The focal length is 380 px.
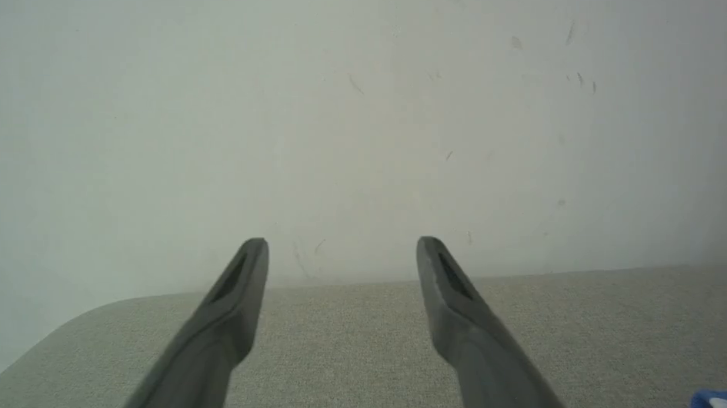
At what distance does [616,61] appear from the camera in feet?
1.516

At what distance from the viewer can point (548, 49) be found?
1.501 feet

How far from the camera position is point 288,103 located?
488 mm

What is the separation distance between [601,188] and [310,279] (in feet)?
1.470

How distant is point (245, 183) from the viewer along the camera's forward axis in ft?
1.770

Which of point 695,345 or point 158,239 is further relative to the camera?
point 158,239

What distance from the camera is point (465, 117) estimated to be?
492 mm

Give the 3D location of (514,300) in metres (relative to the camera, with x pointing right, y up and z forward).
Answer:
(0.151, -0.097, 0.384)

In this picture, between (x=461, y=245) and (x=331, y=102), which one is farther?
(x=461, y=245)

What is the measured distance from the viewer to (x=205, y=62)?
0.469 m

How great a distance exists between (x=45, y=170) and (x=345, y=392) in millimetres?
550

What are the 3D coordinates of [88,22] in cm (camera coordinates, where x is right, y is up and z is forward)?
(-34.7, 22.9, 45.2)

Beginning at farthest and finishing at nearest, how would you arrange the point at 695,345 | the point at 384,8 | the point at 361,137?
the point at 361,137 → the point at 384,8 → the point at 695,345

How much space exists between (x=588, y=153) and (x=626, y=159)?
0.177ft

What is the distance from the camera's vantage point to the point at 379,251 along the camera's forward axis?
58.1cm

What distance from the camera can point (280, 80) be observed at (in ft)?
1.563

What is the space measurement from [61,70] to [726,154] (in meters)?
0.902

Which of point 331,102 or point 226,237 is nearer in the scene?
point 331,102

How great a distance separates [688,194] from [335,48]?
0.527m

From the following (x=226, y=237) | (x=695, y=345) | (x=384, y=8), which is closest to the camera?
(x=695, y=345)

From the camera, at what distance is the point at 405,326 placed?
0.372 metres

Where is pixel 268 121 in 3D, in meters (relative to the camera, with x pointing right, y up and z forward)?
(-0.127, 0.111, 0.499)

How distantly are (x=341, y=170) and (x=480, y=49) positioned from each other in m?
0.235
